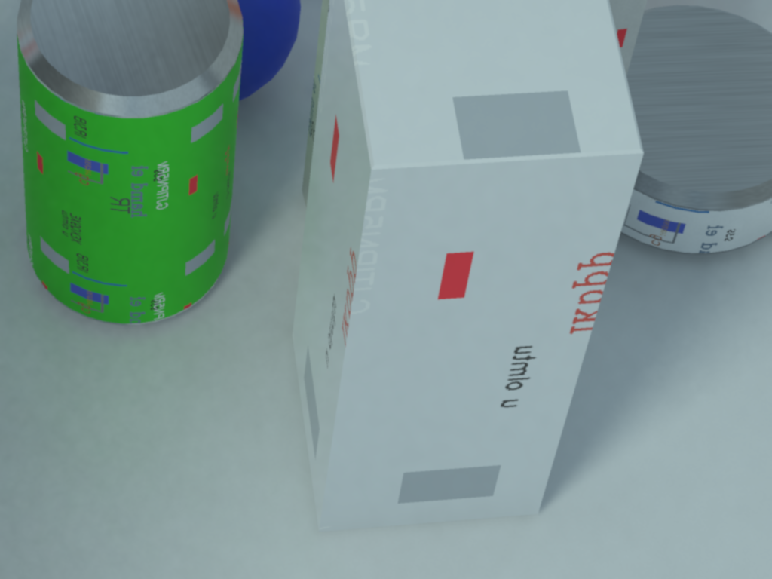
the box @ (455, 249) camera distance (mm): 691
point (729, 96) camera range (mm): 881
the can @ (129, 150) depth (from camera) (mm): 768
estimated 3D distance, the can @ (129, 150) to the box @ (455, 249) (mm): 124
